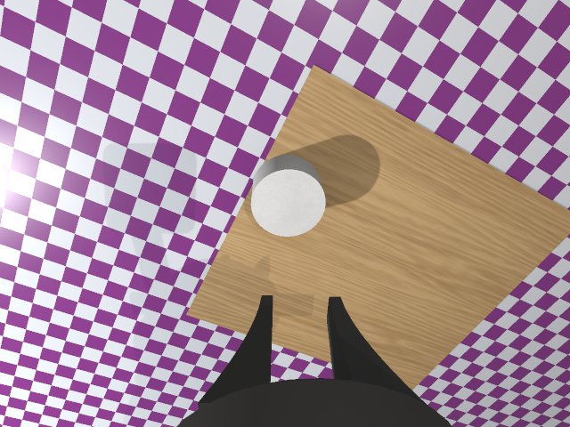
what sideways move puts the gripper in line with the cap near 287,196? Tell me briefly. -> 0.5 cm left.
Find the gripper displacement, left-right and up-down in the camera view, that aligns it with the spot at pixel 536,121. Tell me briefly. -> Jog 18.0 cm right and 4.4 cm up.
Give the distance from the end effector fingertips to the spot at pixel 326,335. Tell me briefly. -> It measures 21.9 cm.
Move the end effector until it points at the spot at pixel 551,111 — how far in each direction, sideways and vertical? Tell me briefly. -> 18.9 cm right and 5.1 cm up to line up with the spot at pixel 551,111.
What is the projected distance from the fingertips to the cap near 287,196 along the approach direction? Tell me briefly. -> Roughly 10.6 cm ahead of the tips.
